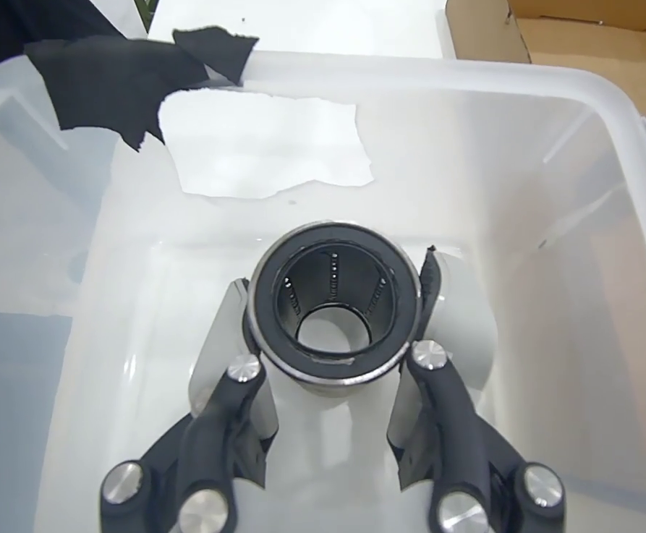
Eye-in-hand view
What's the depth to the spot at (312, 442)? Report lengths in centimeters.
15.1 cm from the camera.
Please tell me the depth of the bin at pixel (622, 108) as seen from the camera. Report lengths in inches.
Close to 3.6 in.
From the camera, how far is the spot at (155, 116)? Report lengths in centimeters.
About 11.5 cm.
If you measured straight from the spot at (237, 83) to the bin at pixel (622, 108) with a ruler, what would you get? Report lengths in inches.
The distance is about 4.5 in.
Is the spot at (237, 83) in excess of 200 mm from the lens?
no
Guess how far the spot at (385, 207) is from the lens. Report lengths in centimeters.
Around 16.0 cm.
